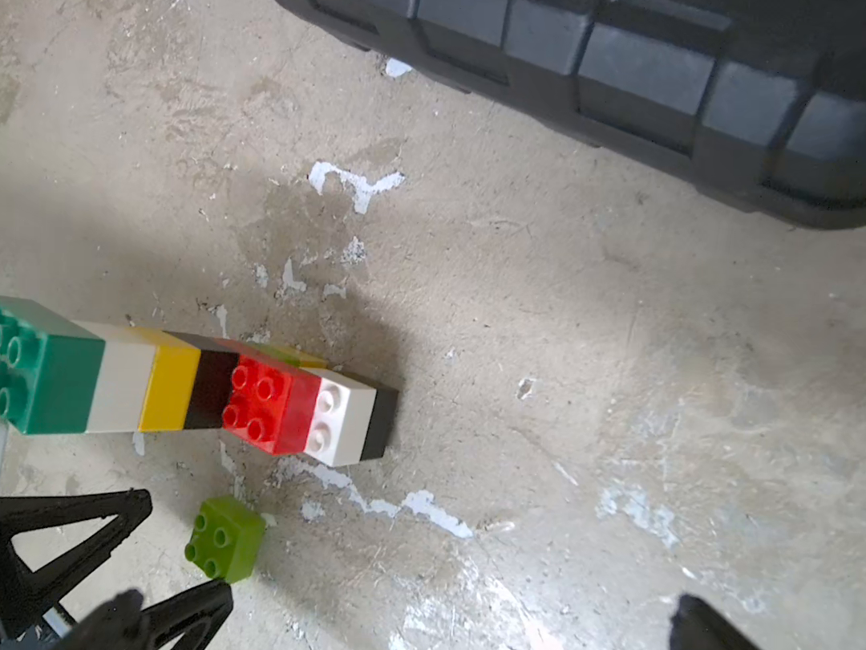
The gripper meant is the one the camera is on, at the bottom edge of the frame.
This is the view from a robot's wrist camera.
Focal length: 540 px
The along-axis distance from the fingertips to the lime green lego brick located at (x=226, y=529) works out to fourteen centimetres.
